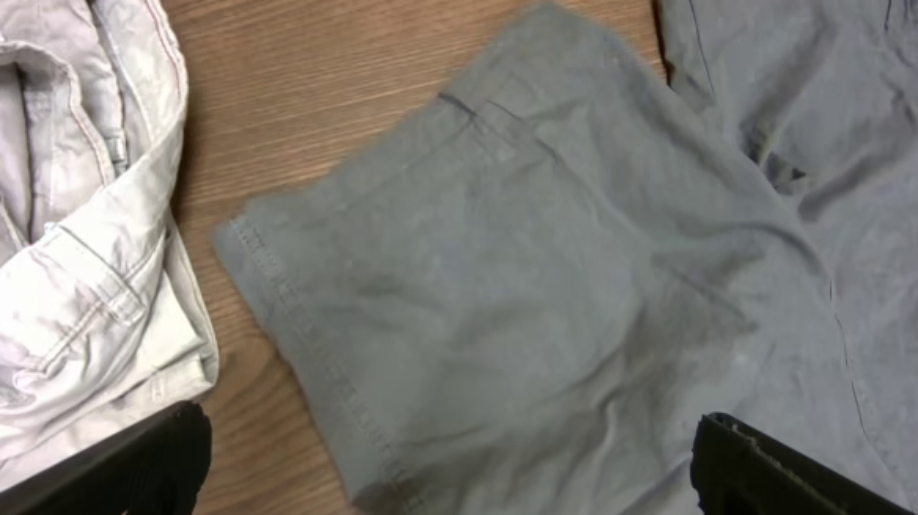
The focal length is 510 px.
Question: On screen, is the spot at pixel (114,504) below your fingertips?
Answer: yes

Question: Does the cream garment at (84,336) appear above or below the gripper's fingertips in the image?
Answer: above

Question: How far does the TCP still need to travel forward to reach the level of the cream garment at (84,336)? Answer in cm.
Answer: 11.1 cm

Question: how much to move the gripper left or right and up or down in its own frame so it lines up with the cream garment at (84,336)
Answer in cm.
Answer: 16.1 cm left; 5.9 cm down

